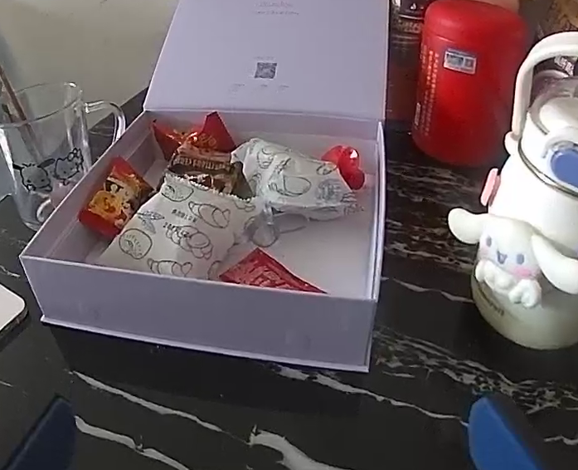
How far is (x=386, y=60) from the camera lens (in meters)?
0.457

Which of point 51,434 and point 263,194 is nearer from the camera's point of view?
point 51,434

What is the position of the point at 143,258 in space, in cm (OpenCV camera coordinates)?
(-9.7, 1.6, 33.1)

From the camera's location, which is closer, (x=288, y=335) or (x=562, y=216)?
(x=562, y=216)

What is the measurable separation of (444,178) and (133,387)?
34.0 centimetres

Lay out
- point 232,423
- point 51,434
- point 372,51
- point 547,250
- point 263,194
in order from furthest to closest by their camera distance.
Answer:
point 372,51, point 263,194, point 232,423, point 547,250, point 51,434

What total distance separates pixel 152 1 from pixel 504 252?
694 mm

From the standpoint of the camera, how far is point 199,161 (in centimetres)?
40.7

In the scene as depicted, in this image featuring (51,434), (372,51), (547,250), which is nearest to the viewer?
(51,434)

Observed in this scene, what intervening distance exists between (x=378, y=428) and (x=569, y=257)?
139 mm

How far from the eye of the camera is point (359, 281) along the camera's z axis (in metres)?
0.358

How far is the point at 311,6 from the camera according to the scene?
489mm

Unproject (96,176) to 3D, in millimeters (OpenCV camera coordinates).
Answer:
(-153, -47, 385)

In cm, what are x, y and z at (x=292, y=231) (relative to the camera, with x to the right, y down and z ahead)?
(0.3, -0.3, 40.2)

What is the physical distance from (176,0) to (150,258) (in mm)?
555

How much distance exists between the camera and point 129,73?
830mm

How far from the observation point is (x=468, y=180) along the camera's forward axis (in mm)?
474

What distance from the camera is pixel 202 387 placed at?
0.291 metres

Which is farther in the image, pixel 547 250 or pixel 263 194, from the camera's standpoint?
pixel 263 194

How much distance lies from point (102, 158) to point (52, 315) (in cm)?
13.8

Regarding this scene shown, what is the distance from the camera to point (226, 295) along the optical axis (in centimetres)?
27.8

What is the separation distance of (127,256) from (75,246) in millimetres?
55

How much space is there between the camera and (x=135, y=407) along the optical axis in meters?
0.278
